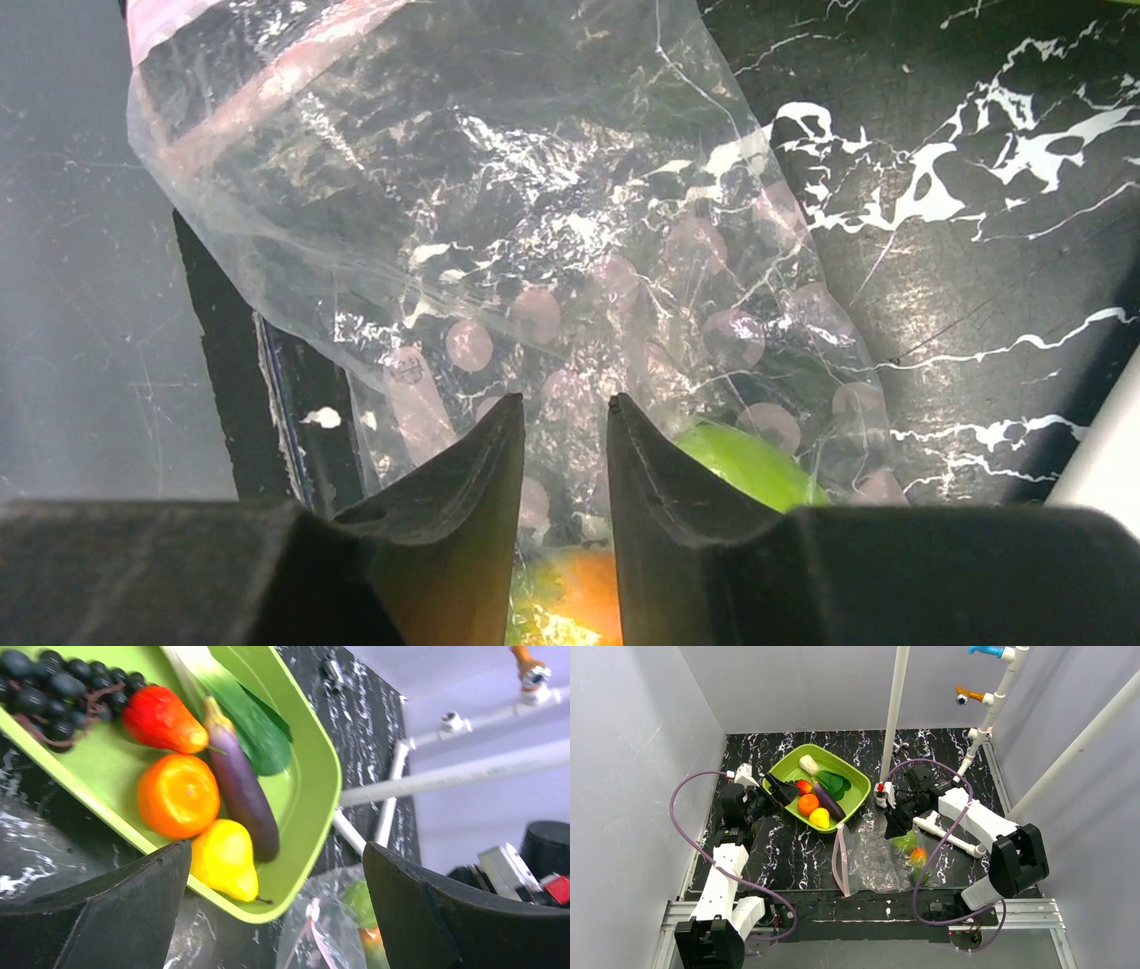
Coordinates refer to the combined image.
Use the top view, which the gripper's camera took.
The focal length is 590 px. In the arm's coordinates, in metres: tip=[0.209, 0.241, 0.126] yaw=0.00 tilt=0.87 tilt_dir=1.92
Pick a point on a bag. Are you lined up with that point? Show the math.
Bag: at (511, 202)
Where the gripper would land, going straight down: (661, 355)
Error right in the image ≈ -0.072 m
Error up in the image ≈ 0.069 m
Image right, in the arm's axes = (cos(yaw), sin(yaw)) = (cos(0.00), sin(0.00)) = (1.000, 0.000)
Image up, in the arm's axes = (-sin(yaw), cos(yaw)) = (0.000, 1.000)
Move = error right · image right + error up · image up = -0.072 · (1.000, 0.000) + 0.069 · (0.000, 1.000) = (-0.072, 0.069) m
Goal = tip + move = (0.209, 0.241) + (-0.072, 0.069) = (0.137, 0.310) m
Distance to move = √((-0.072)² + 0.069²) = 0.100 m
Lined up (within 0.02 m)? 0.100 ≥ 0.02, so no
